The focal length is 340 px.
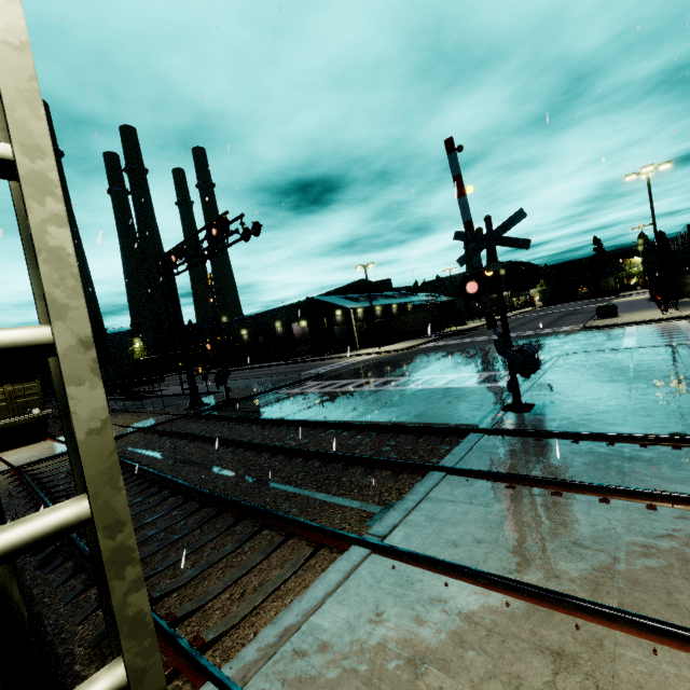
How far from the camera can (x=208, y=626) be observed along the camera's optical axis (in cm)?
394

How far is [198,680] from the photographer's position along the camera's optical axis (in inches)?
125

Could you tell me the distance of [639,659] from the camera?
266 centimetres

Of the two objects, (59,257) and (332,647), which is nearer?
(59,257)

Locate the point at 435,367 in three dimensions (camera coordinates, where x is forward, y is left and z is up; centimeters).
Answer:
(2086, -544, -134)

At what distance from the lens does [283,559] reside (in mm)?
4930

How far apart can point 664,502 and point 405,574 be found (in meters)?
3.42

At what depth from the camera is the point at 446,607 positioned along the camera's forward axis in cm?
344

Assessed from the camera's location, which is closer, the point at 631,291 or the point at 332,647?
the point at 332,647

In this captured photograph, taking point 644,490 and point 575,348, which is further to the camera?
point 575,348

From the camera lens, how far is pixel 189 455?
11375 millimetres

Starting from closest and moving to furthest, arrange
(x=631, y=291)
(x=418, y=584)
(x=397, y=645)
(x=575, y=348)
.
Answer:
(x=397, y=645) → (x=418, y=584) → (x=575, y=348) → (x=631, y=291)

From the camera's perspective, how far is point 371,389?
56.7 ft

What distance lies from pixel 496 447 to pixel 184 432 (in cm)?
1142

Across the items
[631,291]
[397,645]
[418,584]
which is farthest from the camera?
[631,291]

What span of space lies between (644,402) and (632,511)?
502cm

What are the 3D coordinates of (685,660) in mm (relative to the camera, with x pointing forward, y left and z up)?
(2600, -2563, -2376)

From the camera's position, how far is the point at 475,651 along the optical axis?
2951 mm

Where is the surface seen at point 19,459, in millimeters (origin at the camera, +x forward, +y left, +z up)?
(14445, 13610, -4808)

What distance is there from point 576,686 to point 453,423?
7.44m

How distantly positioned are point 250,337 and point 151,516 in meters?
50.6

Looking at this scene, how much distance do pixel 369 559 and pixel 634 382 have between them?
9662mm

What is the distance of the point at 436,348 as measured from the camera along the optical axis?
104 feet
